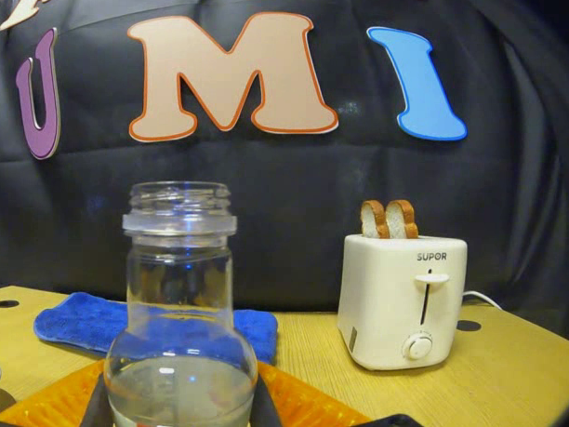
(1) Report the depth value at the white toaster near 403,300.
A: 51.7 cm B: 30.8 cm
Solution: B
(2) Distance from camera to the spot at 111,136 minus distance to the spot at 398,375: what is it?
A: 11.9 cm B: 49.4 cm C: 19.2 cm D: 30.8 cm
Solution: C
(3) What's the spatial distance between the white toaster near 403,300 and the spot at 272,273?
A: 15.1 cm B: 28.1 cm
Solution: B
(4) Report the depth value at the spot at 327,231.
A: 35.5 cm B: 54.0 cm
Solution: B
